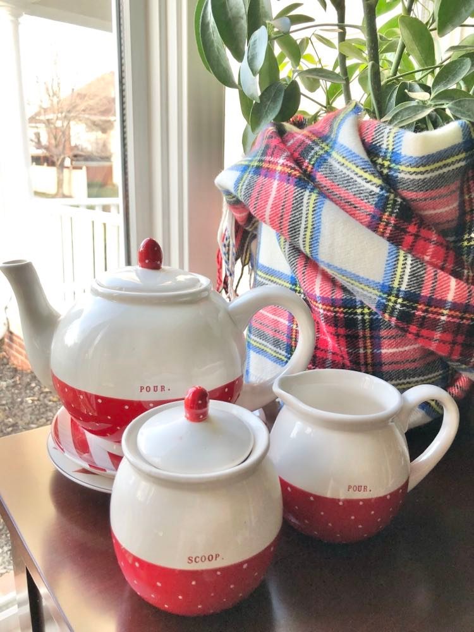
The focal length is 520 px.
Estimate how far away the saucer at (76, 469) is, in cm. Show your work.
Edge pixels: (47, 447), (111, 492)
Real span ~ 7.4 cm
Span in pixels = sqrt((111 - 47)**2 + (492 - 447)**2) = 78 px
Depth = focal length * real span / span in pixels = 520 * 7.4 / 78 = 49.3 cm
